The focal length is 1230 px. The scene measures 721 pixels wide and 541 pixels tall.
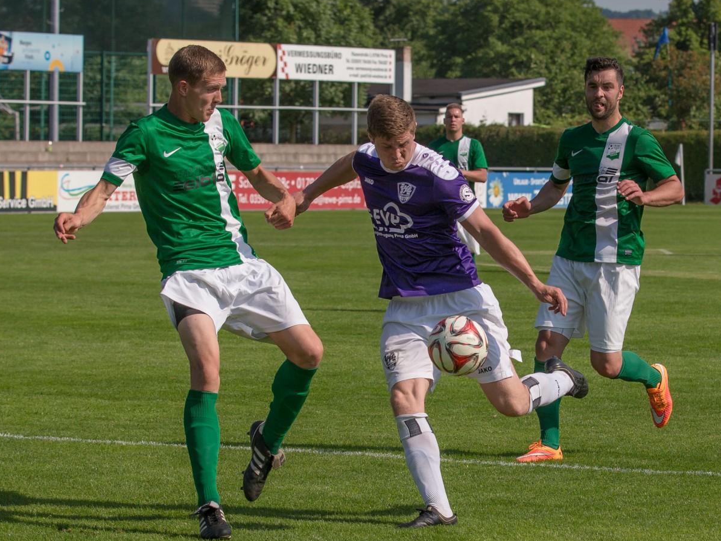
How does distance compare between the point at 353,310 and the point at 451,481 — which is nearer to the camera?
the point at 451,481

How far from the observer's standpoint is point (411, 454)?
5.57 meters

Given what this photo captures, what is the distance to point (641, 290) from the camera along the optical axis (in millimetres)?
16526

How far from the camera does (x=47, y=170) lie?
35.6 metres

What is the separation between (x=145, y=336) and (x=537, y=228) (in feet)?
64.3

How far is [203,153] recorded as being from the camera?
5.98 metres

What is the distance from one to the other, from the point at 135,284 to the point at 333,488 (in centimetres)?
1149

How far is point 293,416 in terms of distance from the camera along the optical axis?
20.3ft

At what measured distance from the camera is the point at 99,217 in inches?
1319

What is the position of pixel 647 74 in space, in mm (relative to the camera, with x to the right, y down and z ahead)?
(18632, -12702, 80099)

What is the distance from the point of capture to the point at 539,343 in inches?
284

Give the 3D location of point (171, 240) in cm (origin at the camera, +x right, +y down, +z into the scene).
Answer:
(-91, -15, 591)

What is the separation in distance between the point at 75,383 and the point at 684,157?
44.9 meters

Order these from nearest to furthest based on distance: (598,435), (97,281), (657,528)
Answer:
(657,528)
(598,435)
(97,281)

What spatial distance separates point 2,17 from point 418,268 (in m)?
49.1

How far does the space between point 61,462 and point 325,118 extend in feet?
207

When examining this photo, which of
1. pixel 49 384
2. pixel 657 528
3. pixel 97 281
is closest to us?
pixel 657 528

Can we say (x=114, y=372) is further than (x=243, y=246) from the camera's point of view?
Yes

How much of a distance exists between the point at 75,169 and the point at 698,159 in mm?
26337

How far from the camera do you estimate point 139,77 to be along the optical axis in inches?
1968

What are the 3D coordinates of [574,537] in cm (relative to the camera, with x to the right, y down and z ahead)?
(93, 117, 539)

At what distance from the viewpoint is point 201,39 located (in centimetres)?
5218

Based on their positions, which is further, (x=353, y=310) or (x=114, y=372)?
(x=353, y=310)
